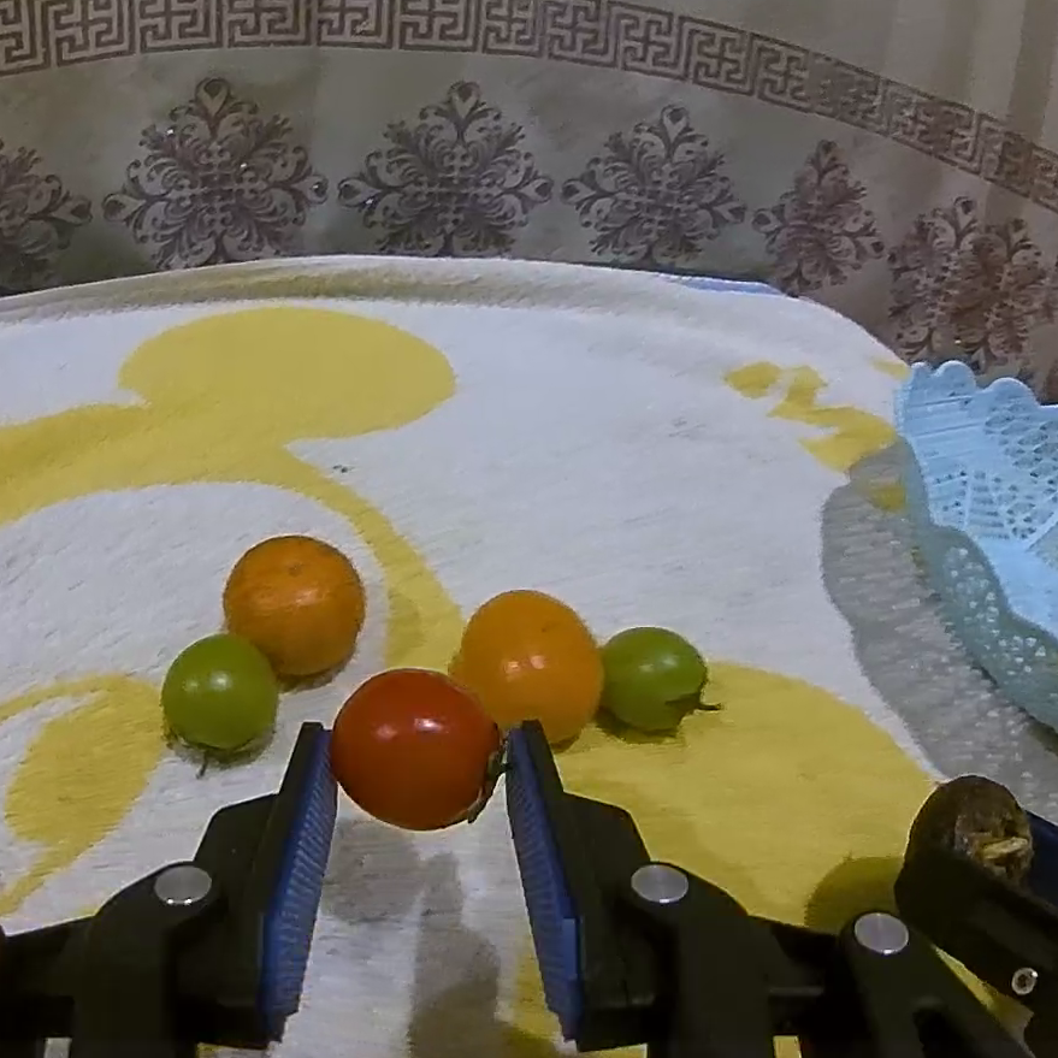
To be in the horizontal centre of the wrist-camera image, the brown fruit located at 291,593 would need to be nudged to the right.
toward the brown fruit located at 291,593, the camera-relative depth direction for the red tomato located at 412,751: farther
